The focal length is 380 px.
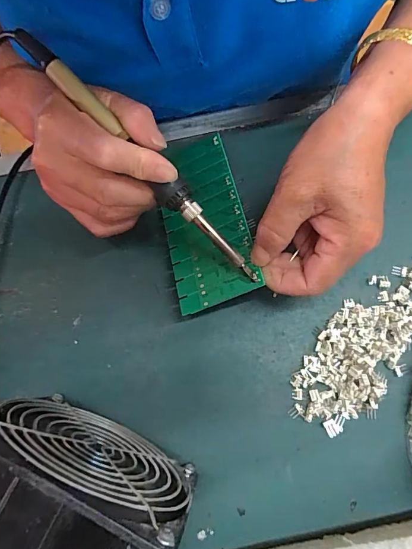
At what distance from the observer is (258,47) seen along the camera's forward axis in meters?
0.24

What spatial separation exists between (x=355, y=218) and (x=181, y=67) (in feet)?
0.50

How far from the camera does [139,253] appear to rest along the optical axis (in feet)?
1.00

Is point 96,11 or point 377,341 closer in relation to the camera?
point 96,11

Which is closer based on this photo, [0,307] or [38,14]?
[38,14]

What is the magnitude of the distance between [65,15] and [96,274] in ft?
0.57

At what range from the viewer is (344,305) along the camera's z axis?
0.931 feet

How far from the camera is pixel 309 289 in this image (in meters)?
0.23

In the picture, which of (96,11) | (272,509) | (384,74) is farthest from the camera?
(272,509)

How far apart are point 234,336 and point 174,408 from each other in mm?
67

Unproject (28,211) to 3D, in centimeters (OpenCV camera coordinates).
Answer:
(-14.7, -5.2, 31.9)

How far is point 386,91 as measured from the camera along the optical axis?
0.664 ft

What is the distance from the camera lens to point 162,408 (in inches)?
10.73

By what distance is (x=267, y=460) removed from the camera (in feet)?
0.87

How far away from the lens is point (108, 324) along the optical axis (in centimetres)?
29.4

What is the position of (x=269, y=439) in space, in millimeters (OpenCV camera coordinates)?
(45, 116, 267)

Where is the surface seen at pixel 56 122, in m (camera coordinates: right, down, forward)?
(-0.086, -0.088, 0.219)

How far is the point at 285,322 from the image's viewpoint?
286mm

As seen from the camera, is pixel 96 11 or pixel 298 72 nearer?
pixel 96 11

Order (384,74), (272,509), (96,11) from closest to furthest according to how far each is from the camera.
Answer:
1. (384,74)
2. (96,11)
3. (272,509)

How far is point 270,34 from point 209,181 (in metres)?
0.11

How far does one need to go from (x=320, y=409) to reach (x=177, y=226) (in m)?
0.17

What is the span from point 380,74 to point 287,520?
28.5cm
